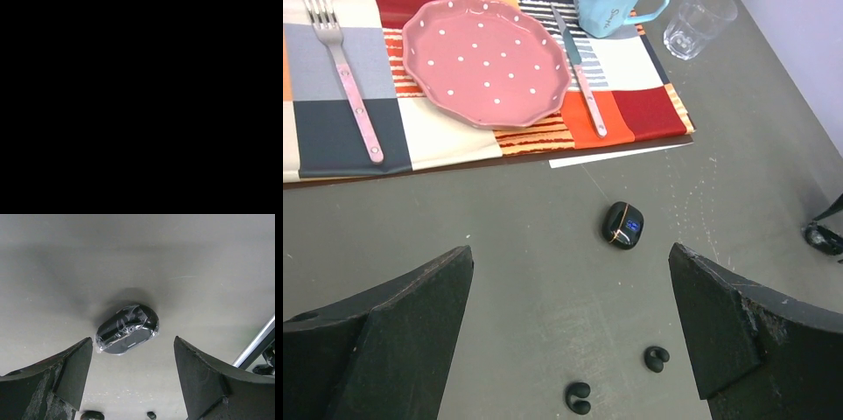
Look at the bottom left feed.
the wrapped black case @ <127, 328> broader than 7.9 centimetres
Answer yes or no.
No

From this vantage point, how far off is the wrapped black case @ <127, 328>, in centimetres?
Roughly 14.0 centimetres.

